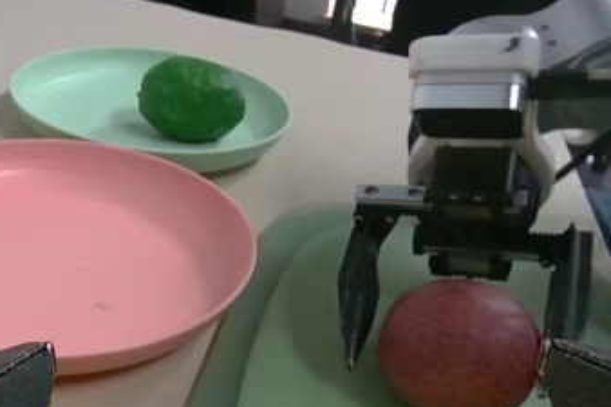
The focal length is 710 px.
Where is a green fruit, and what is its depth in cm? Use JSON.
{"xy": [192, 100], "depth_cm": 46.3}
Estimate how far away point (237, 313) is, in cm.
32.8
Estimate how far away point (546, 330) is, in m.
0.275
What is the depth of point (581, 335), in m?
0.270
